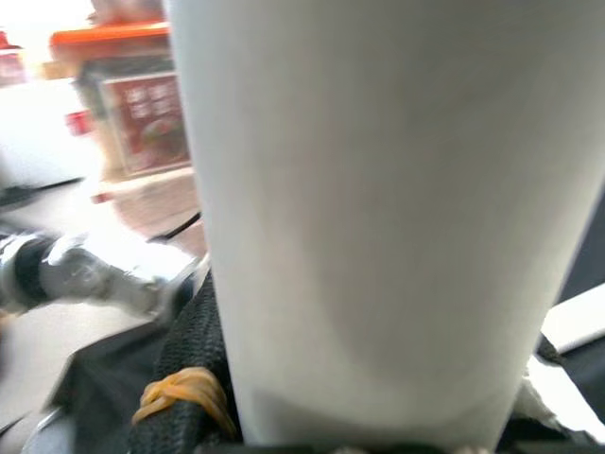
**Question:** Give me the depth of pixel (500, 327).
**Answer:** approx. 5.1 cm

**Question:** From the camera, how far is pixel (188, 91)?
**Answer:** approx. 4.8 cm

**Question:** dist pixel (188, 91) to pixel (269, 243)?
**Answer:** approx. 2.2 cm

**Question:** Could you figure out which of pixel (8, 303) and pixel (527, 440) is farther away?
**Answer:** pixel (8, 303)

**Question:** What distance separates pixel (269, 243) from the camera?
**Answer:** approx. 4.8 cm

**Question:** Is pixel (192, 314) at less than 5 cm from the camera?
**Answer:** no

